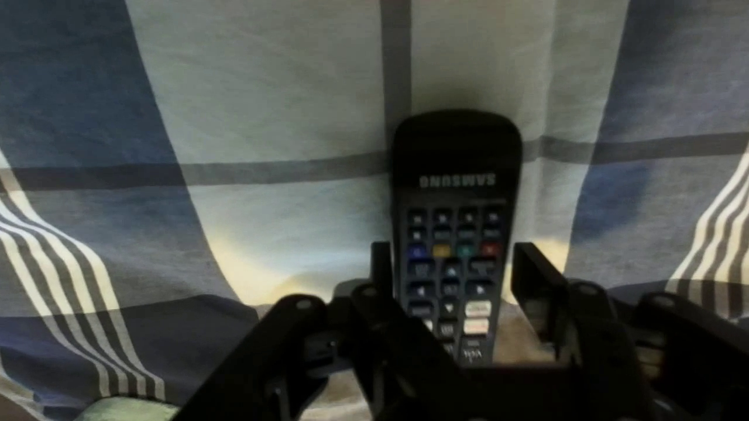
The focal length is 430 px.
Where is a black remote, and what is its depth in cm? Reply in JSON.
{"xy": [457, 151], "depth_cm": 14.3}
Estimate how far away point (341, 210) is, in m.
0.172
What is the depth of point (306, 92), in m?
0.144
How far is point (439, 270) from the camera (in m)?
0.169
